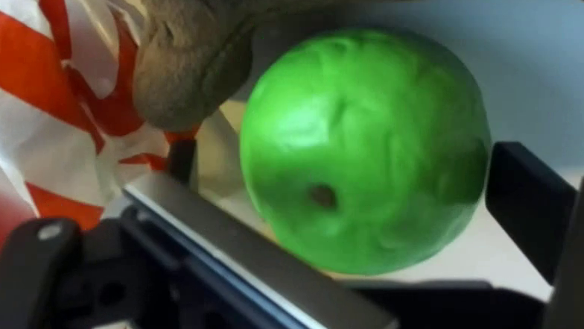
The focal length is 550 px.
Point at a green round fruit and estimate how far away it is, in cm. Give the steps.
Location: (367, 135)
Edges: (241, 136), (486, 169)
Apparent span = sqrt((486 - 241)^2 + (169 - 136)^2) = 247 px
Actual span: about 6.9 cm
Depth = focal length * actual span / apparent span = 550 * 6.9 / 247 = 15.4 cm
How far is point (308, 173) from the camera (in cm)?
14.8
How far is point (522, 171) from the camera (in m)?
0.14
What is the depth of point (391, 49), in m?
0.15
